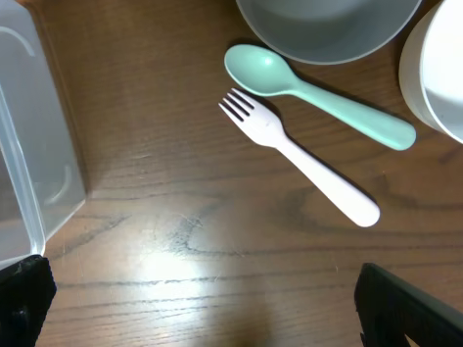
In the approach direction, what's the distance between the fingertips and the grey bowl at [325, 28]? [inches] About 7.4 inches.
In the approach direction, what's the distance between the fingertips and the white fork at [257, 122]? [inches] About 6.6 inches.
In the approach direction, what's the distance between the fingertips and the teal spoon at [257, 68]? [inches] About 6.9 inches.
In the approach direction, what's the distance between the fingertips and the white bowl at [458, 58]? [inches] About 7.1 inches.
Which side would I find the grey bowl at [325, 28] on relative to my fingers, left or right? Right.
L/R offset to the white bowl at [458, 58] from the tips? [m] Right by 0.194 meters.
